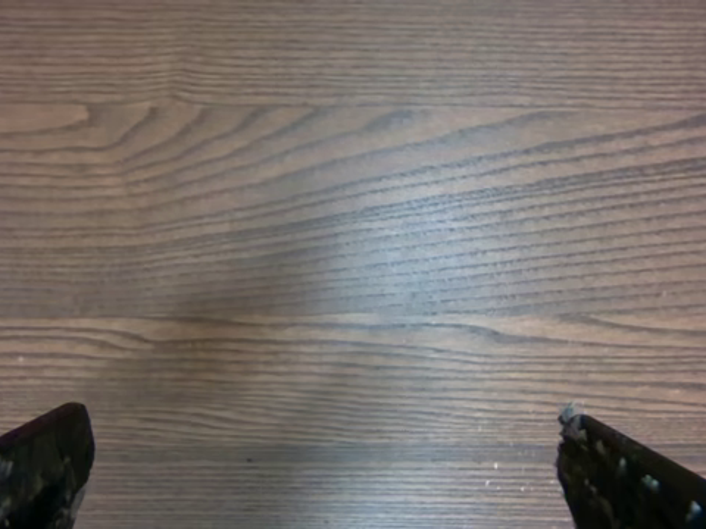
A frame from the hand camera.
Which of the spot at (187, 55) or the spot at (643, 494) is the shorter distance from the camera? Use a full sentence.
Weighing the spot at (187, 55) against the spot at (643, 494) for camera distance, the nearer is the spot at (643, 494).
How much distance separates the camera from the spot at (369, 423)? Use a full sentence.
Measured from the camera, the spot at (369, 423) is 10.7 in away.
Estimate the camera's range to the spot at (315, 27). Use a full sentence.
The estimated depth of the spot at (315, 27) from the camera is 11.2 in.
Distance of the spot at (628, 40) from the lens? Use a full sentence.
Looking through the camera, the spot at (628, 40) is about 11.6 in away.
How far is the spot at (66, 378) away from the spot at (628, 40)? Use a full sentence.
As the crow flies, the spot at (66, 378) to the spot at (628, 40) is 15.2 in.
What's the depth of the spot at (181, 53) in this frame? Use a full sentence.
The camera sees the spot at (181, 53) at a depth of 11.0 in.
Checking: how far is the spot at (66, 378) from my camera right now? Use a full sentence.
The spot at (66, 378) appears at a camera distance of 10.4 in.
